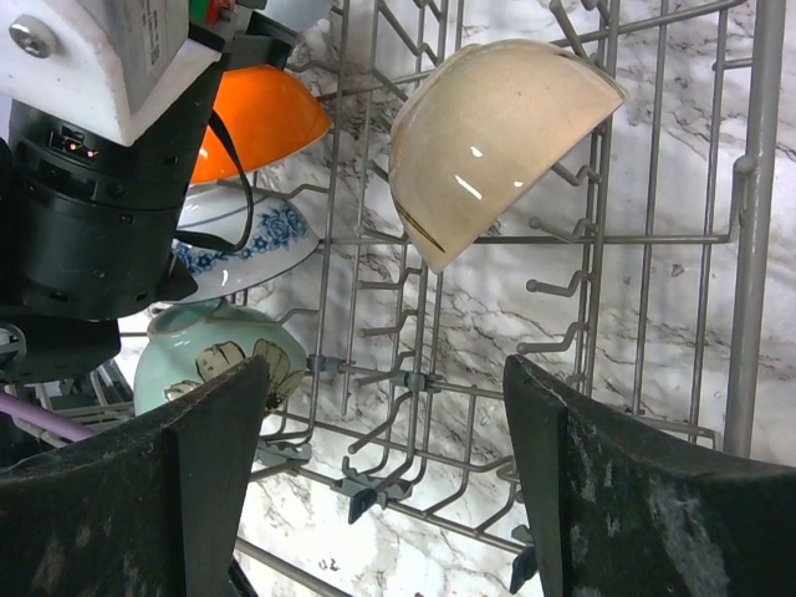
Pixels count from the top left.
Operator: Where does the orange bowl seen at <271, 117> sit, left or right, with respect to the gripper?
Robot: That's left.
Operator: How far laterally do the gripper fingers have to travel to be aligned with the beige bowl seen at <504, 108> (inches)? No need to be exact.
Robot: Probably 2in right.
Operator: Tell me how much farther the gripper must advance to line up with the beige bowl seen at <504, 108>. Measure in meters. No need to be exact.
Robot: Around 0.09m forward.
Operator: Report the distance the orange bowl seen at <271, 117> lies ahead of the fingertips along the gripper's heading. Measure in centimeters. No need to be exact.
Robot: 20cm forward.
